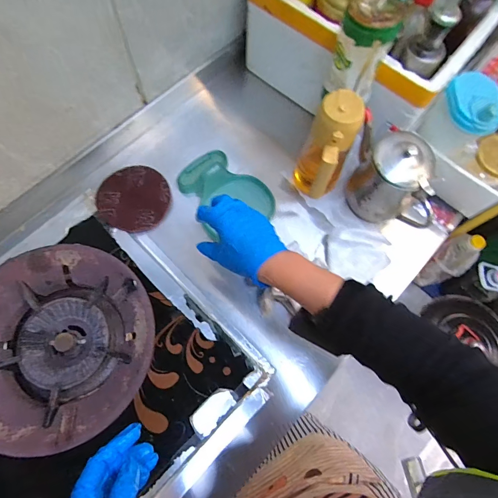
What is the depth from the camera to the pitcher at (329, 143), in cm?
50.2
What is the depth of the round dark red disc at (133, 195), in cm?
56.3
